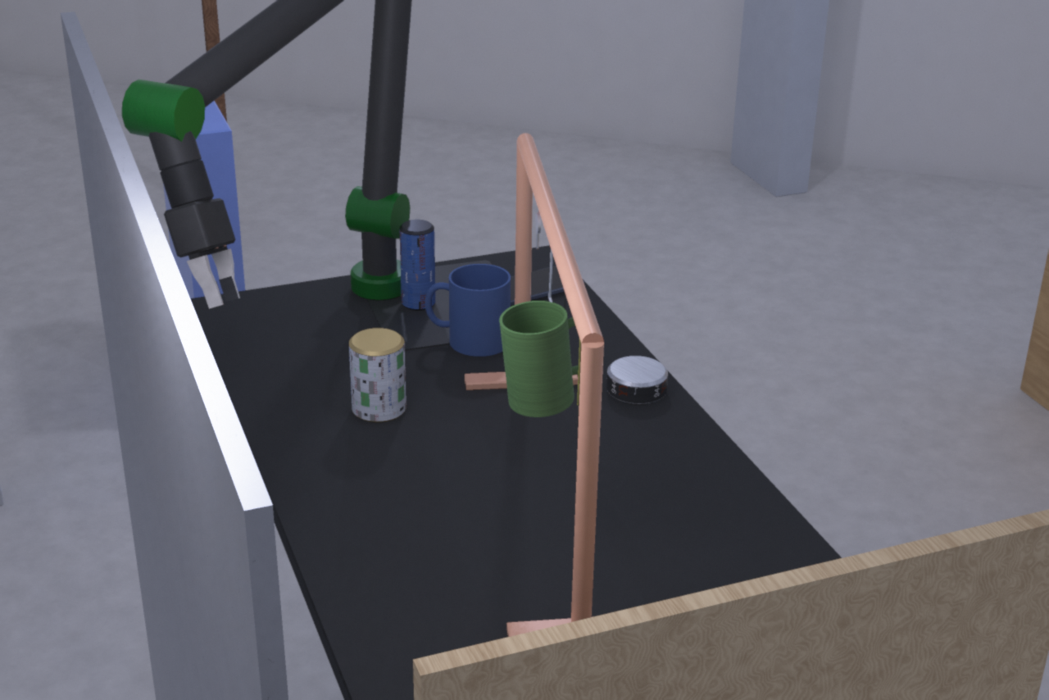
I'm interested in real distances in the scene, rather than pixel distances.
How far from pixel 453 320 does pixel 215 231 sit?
41.6 cm

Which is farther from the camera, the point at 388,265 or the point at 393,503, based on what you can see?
the point at 388,265

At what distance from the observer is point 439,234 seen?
4605 mm

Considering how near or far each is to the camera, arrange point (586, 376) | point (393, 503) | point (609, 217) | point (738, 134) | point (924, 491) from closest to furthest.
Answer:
point (586, 376) < point (393, 503) < point (924, 491) < point (609, 217) < point (738, 134)

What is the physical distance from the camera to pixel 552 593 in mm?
1689

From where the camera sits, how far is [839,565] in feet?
4.217

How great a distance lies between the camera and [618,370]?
81.55 inches

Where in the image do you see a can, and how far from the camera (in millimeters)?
(637, 380), 2046 millimeters

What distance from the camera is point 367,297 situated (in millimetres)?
2315

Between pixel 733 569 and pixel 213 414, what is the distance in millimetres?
795

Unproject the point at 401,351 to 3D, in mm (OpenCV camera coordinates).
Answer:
(-164, 2, 1976)

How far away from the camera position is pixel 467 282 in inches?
86.63

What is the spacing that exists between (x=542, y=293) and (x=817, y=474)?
135.8 cm

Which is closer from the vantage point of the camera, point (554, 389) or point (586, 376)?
point (586, 376)

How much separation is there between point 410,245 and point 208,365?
3.447 ft

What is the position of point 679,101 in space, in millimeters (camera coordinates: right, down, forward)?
(548, -878, 5224)

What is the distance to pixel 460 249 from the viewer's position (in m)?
4.513

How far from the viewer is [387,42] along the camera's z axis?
219.4 cm
